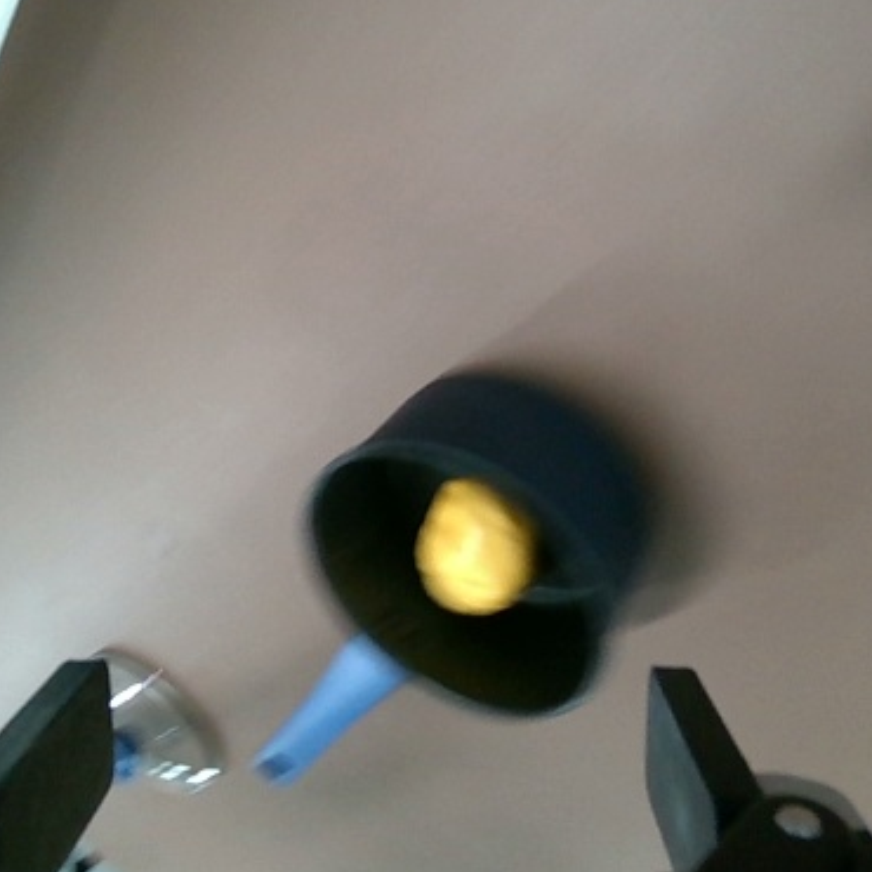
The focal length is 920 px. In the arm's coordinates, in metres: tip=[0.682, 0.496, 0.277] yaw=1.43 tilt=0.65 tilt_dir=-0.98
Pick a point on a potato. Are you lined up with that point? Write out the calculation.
Potato: pixel (474, 545)
Spot straight below the gripper: (750, 196)
Gap right in the picture ≈ -0.095 m
Gap up in the picture ≈ -0.180 m
Picture right, in the arm's axes = (cos(yaw), sin(yaw)) = (cos(1.43), sin(1.43)) = (0.140, 0.990)
Picture up, in the arm's axes = (-sin(yaw), cos(yaw)) = (-0.990, 0.140)
Move = gap right · picture right + gap up · picture up = -0.095 · (0.140, 0.990) + (-0.180) · (-0.990, 0.140) = (0.165, -0.119) m
New position = tip + move = (0.682, 0.496) + (0.165, -0.119) = (0.847, 0.377) m
Distance to move = √(0.165² + (-0.119)²) = 0.203 m
Lined up (within 0.02 m)? 0.203 ≥ 0.02, so no
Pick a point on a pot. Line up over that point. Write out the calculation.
Pot: pixel (573, 493)
Spot straight below the gripper: (750, 196)
Gap right in the picture ≈ -0.047 m
Gap up in the picture ≈ -0.132 m
Picture right, in the arm's axes = (cos(yaw), sin(yaw)) = (cos(1.43), sin(1.43)) = (0.140, 0.990)
Picture up, in the arm's axes = (-sin(yaw), cos(yaw)) = (-0.990, 0.140)
Move = gap right · picture right + gap up · picture up = -0.047 · (0.140, 0.990) + (-0.132) · (-0.990, 0.140) = (0.124, -0.065) m
New position = tip + move = (0.682, 0.496) + (0.124, -0.065) = (0.806, 0.431) m
Distance to move = √(0.124² + (-0.065)²) = 0.140 m
Lined up to begin with (within 0.02 m)? 0.140 ≥ 0.02, so no
